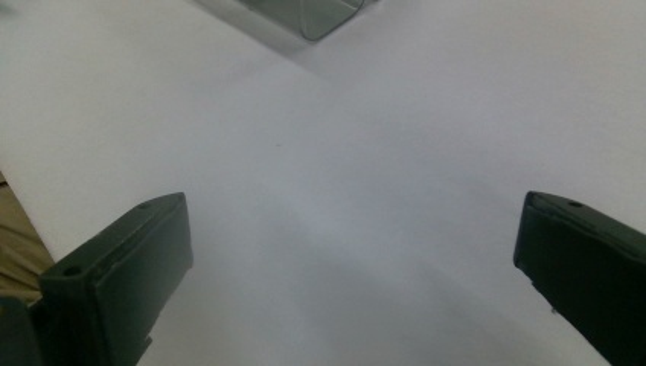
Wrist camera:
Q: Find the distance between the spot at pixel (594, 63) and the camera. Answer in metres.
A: 0.187
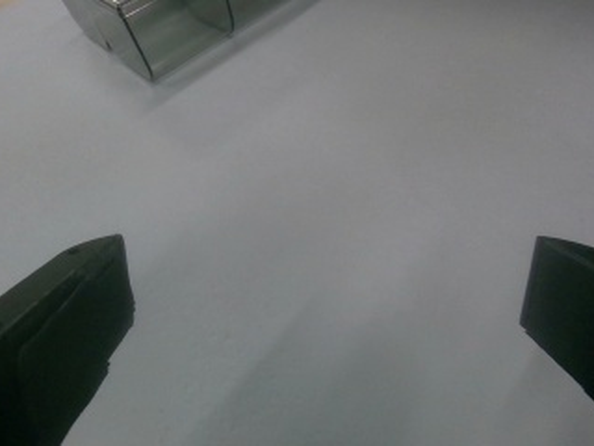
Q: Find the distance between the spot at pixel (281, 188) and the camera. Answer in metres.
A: 0.180
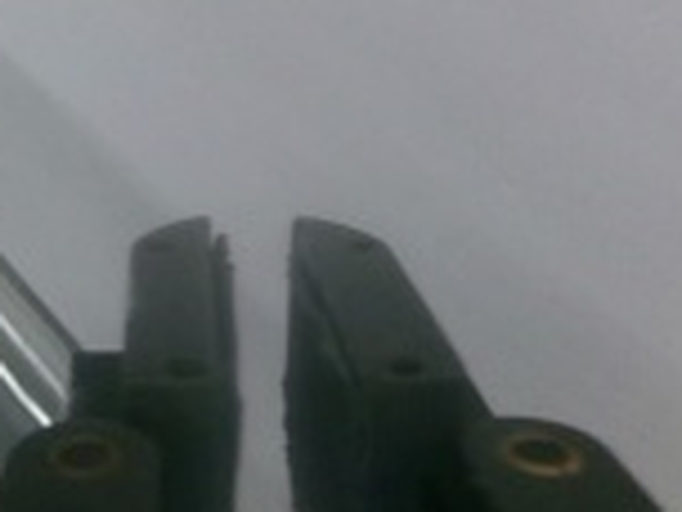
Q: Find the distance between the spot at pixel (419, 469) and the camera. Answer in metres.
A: 0.079
